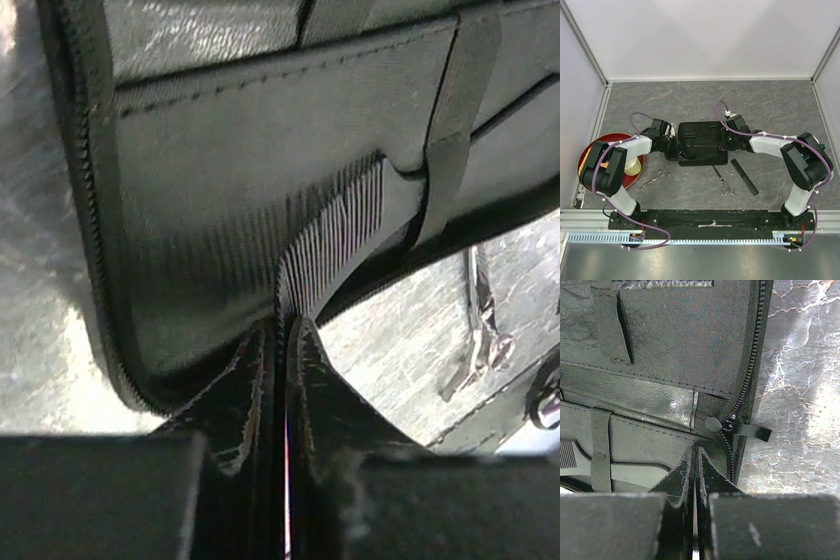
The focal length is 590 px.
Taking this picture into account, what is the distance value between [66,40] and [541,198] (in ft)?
0.663

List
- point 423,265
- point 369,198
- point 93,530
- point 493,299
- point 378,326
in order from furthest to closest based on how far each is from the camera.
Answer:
1. point 493,299
2. point 378,326
3. point 423,265
4. point 369,198
5. point 93,530

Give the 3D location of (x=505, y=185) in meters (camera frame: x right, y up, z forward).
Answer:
(0.085, 0.035, 0.217)

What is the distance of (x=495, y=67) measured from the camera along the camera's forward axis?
0.543 ft

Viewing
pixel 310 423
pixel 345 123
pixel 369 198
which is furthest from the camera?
pixel 369 198

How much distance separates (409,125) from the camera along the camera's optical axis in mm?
155

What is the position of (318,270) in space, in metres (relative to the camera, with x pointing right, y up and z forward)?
(0.010, 0.002, 0.156)

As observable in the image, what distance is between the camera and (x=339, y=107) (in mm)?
133

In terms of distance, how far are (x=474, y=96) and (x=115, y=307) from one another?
0.377 feet

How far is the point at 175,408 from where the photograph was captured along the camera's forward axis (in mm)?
149

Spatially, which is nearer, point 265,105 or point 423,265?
point 265,105

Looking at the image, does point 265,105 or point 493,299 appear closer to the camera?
point 265,105

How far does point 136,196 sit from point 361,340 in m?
0.137

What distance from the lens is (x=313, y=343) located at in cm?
12.1

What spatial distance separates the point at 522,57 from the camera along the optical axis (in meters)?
0.172

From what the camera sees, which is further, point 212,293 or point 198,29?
point 212,293

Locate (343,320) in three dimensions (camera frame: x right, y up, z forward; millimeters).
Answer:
(23, -14, 209)

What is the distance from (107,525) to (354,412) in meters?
0.059

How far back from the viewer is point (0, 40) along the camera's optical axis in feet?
0.285

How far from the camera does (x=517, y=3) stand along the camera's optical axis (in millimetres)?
154

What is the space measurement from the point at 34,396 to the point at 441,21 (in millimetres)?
130

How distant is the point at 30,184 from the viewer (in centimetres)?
10.4

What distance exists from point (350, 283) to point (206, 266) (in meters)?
0.056
